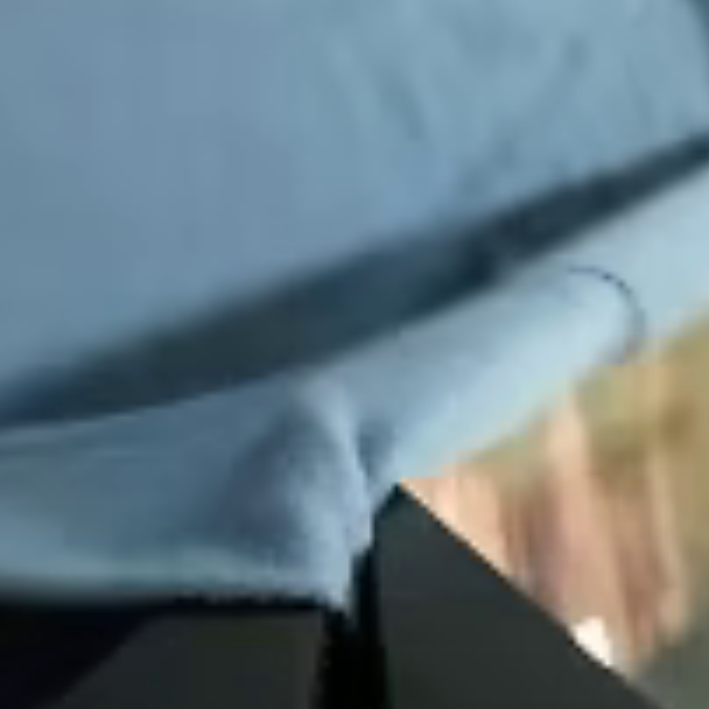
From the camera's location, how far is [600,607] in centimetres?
53.2

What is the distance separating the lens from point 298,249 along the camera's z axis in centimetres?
39.2

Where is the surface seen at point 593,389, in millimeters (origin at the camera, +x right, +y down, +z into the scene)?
(73, 11, 517)

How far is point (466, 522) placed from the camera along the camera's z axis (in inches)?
18.48

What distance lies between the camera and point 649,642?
0.560 meters

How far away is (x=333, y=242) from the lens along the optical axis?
1.318ft

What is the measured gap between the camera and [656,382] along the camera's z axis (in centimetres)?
54.9

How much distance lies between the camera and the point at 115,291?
35.0 cm

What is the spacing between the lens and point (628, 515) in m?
0.542

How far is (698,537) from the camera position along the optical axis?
1.907ft
